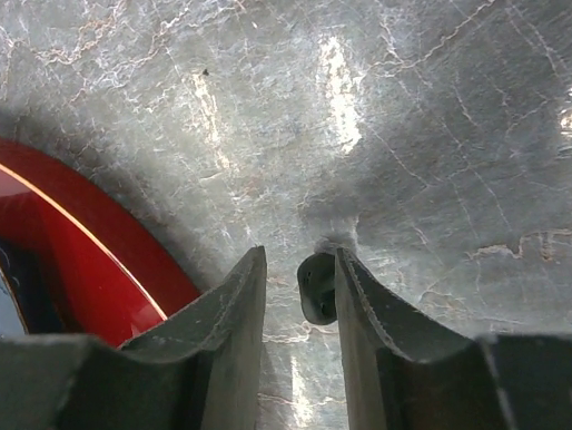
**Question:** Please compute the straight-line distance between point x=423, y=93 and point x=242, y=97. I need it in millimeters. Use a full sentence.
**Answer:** The direct distance between point x=423, y=93 and point x=242, y=97 works out to 62 millimeters.

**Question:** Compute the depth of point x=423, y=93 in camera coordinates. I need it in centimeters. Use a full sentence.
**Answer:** The range from the camera to point x=423, y=93 is 12.2 centimeters.

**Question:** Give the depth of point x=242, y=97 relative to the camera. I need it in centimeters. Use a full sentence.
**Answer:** Looking through the camera, point x=242, y=97 is about 15.1 centimeters away.

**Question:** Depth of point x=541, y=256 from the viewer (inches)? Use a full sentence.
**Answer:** In camera coordinates, point x=541, y=256 has a depth of 5.1 inches.

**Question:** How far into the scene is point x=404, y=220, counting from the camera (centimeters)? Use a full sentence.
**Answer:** Seen from the camera, point x=404, y=220 lies at a depth of 14.4 centimeters.

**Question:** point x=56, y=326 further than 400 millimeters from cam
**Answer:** no

